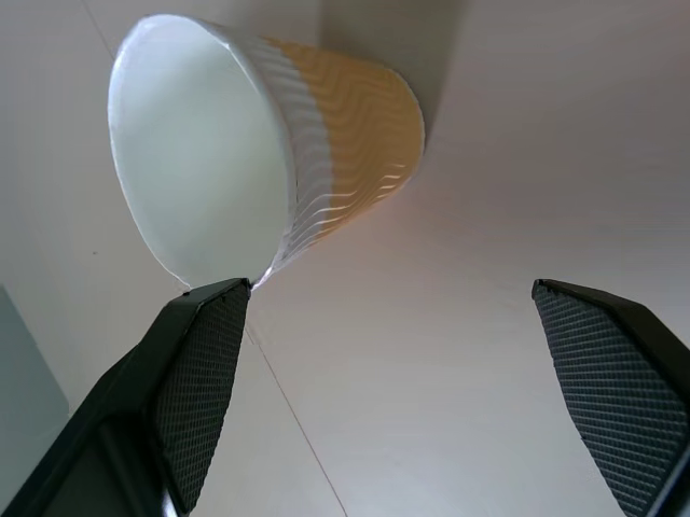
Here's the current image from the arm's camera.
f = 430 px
Estimate the real-world distance between the point at (320, 35) and the point at (219, 365). [inches] Leave out the unit. -> 5.6
Of the point at (321, 354) and the point at (320, 35), which sits deeper in the scene? -> point at (321, 354)
What's the z-distance of the point at (412, 213) from the camera in inches? Leave out the unit. -> 7.0
Distance from camera: which is greater, the point at (432, 65) or the point at (391, 407)? -> point at (391, 407)
Give me the depth of the point at (219, 365). [inches] Leave out the unit. -> 3.3
Could you estimate how far the point at (401, 265) is from the camera in inches? Leave out the unit. -> 7.5
What's the 3D distance the point at (401, 265) to the point at (432, 65) in inches? Leave out the unit. -> 3.2
